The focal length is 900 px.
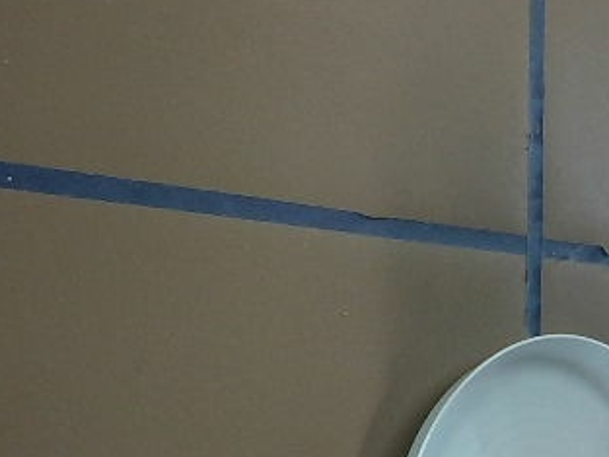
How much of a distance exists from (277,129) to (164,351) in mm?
106

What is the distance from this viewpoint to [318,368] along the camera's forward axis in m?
0.395

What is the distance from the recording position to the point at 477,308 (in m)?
0.439

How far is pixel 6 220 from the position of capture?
337mm

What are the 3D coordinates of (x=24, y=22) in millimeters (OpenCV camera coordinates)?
(-106, -78, 345)

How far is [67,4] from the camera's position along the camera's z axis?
0.353 metres

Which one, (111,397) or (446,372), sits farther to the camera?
(446,372)

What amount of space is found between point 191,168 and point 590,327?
0.235 metres

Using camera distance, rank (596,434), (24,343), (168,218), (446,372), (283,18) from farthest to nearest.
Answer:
(596,434)
(446,372)
(283,18)
(168,218)
(24,343)

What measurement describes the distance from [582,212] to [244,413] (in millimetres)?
217

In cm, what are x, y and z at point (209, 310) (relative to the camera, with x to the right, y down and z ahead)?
(-3.9, 3.3, 37.2)

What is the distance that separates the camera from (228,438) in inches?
14.68

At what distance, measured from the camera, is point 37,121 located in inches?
13.57

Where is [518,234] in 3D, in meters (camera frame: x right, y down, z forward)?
(0.108, 0.003, 0.454)

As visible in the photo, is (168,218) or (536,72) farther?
(536,72)

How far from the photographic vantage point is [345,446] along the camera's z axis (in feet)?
1.306

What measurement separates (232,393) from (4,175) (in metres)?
0.125

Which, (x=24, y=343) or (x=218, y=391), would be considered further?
(x=218, y=391)

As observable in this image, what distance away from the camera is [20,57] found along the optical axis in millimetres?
343

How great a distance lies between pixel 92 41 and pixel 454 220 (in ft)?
0.617

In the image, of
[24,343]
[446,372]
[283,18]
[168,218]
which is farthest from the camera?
[446,372]

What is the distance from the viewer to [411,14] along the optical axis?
433 millimetres

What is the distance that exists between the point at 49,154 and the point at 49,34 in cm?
4.7
